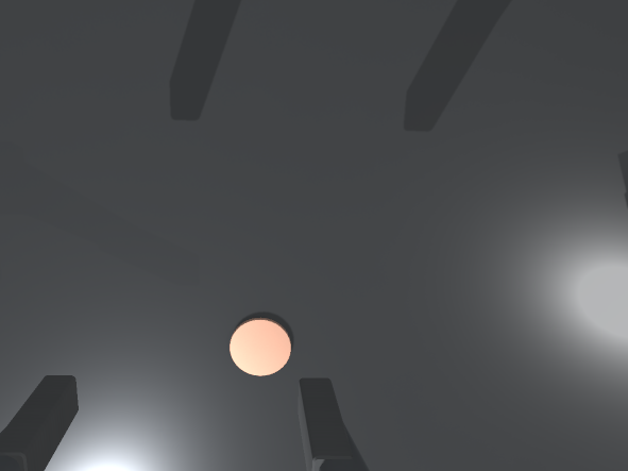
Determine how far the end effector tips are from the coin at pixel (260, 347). approx. 0.059 m
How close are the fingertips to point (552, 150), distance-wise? approx. 0.150 m
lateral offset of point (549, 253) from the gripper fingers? 0.129 m right
